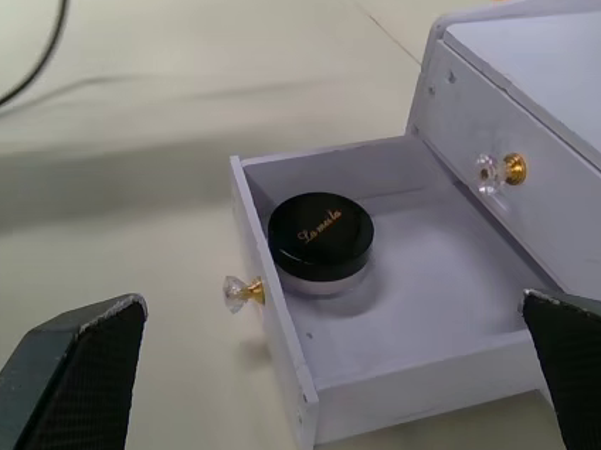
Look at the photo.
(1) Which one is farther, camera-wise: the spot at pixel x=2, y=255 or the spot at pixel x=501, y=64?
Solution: spot at pixel x=2, y=255
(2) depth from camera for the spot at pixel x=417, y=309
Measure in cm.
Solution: 28.5
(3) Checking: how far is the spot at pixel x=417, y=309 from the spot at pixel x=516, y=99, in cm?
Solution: 11.1
